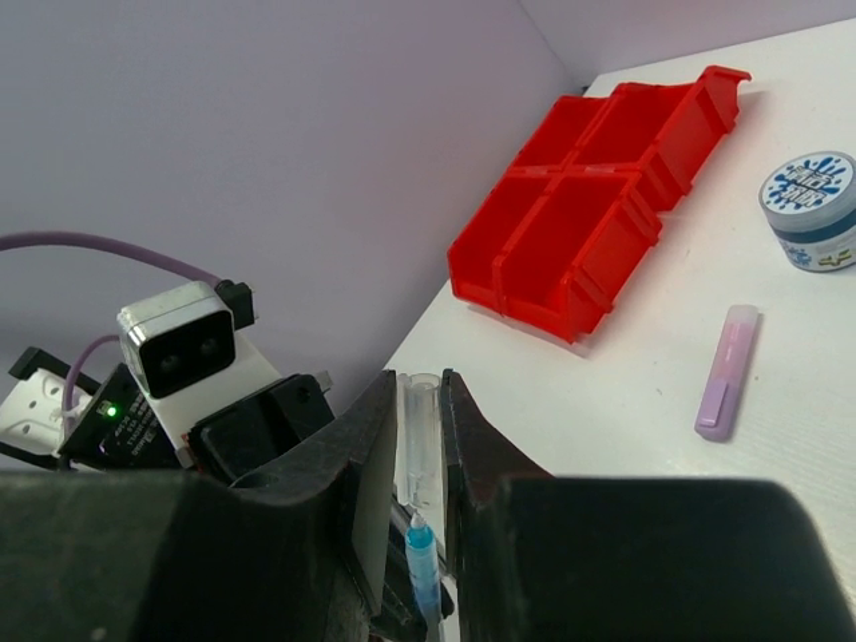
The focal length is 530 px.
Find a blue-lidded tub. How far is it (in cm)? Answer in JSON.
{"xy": [809, 209], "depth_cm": 37.3}
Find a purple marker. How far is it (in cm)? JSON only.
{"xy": [726, 388], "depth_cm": 40.1}
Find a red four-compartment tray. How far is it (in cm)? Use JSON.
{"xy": [589, 201], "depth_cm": 60.2}
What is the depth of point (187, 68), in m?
0.638
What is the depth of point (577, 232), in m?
0.627
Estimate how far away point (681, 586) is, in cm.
2.9
